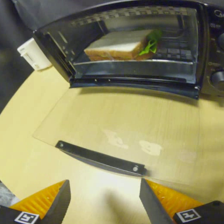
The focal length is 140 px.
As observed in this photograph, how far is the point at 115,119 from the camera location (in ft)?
0.831

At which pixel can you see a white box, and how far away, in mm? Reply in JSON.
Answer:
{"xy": [34, 53], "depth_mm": 430}

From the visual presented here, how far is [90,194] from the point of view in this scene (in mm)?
189

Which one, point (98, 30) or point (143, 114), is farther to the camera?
point (98, 30)

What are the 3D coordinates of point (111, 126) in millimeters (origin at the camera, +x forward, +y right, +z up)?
(247, 0, -30)

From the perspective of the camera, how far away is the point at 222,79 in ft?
0.466

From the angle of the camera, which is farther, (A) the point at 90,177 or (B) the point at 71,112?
(B) the point at 71,112

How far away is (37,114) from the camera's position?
1.119ft

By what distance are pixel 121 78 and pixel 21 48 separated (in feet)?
1.433

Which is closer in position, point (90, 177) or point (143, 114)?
point (90, 177)

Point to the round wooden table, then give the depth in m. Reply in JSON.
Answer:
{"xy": [34, 138], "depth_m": 0.299}

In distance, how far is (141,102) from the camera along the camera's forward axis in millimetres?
256

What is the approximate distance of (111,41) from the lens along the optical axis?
0.219m

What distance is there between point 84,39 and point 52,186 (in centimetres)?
34.0

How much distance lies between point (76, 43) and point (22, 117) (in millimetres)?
284

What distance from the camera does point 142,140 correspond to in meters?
0.216

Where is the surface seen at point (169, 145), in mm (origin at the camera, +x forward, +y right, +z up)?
(197, 87, -55)

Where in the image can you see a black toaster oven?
(218, 51)

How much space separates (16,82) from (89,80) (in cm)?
68.6

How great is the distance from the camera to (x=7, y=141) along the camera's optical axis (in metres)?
0.337

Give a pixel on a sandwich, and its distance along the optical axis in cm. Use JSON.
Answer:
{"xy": [121, 45], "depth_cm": 19.7}
